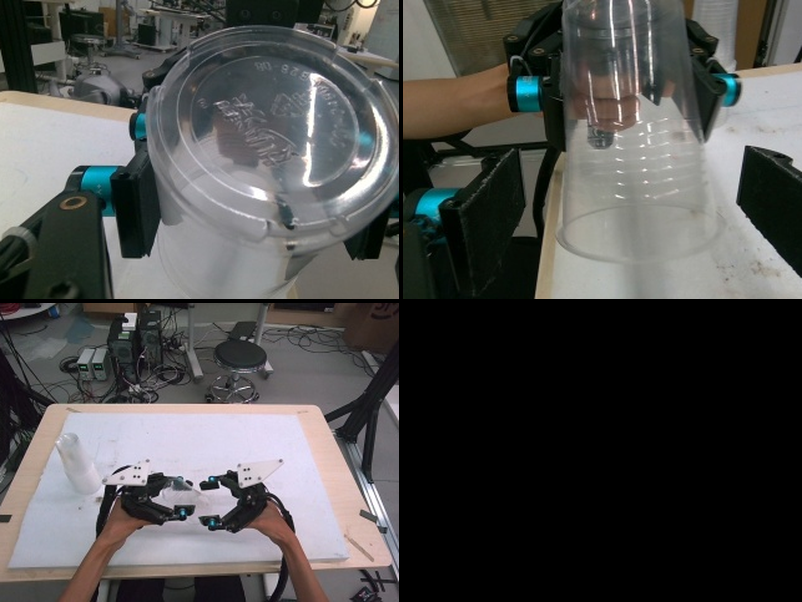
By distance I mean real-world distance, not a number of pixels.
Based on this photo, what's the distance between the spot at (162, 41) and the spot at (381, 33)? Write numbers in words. three hundred forty-three centimetres
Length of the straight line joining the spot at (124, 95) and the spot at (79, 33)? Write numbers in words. one hundred seventy centimetres
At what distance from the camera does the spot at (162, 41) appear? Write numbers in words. four hundred fifty-four centimetres
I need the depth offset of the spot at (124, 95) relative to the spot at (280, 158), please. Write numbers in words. one hundred ninety-nine centimetres
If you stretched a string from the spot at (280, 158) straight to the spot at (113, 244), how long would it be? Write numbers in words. twenty-four centimetres
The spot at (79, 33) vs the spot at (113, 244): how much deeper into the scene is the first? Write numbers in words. two hundred ninety-four centimetres
